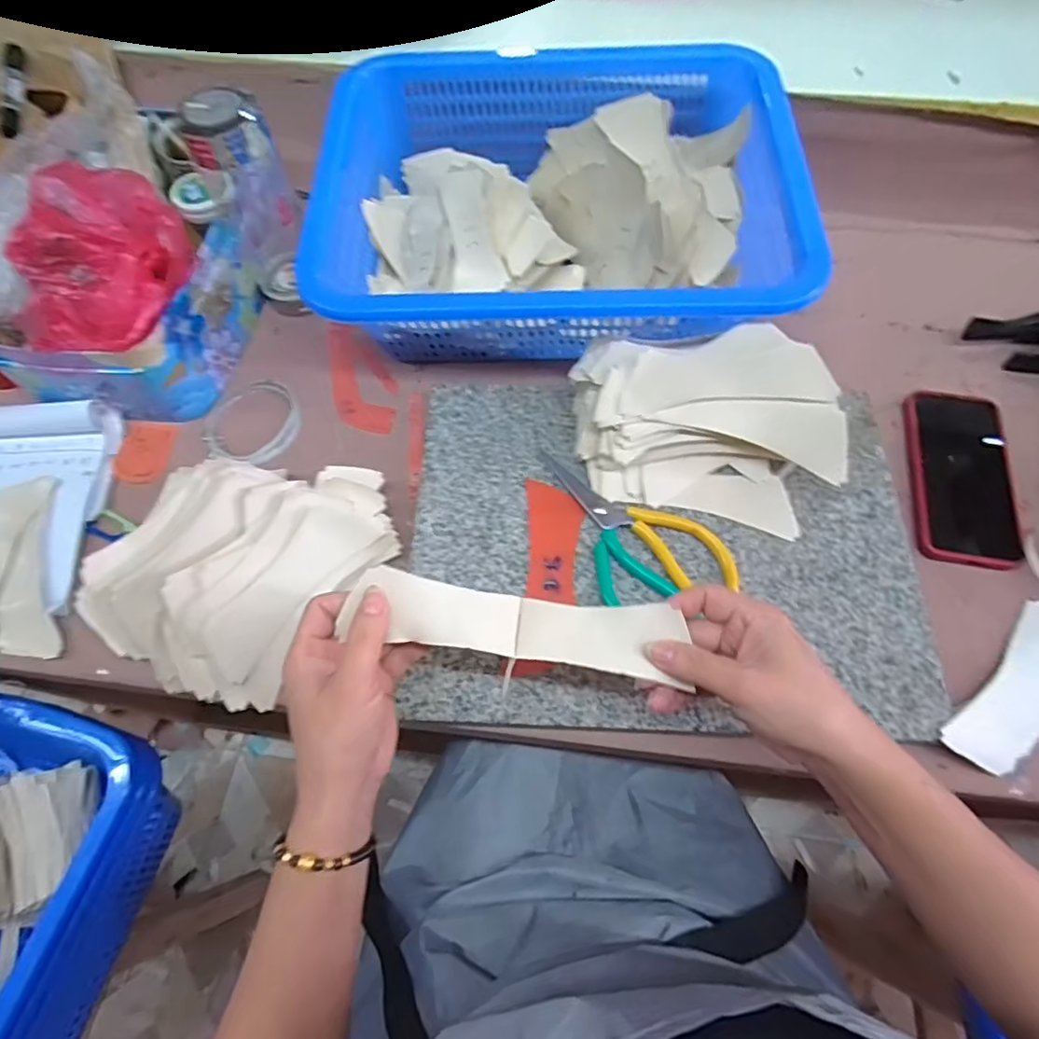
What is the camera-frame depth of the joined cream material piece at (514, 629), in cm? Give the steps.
Edge pixels: (353, 588), (690, 640)
Physical size parallel to the image plane ≈ 20.6 cm
Size in the image = sqrt((690 - 353)^2 + (640 - 588)^2) = 341 px
Focal length ≈ 590 px
Depth = focal length * physical size / size in the image = 590 * 20.6 / 341 = 35.6 cm
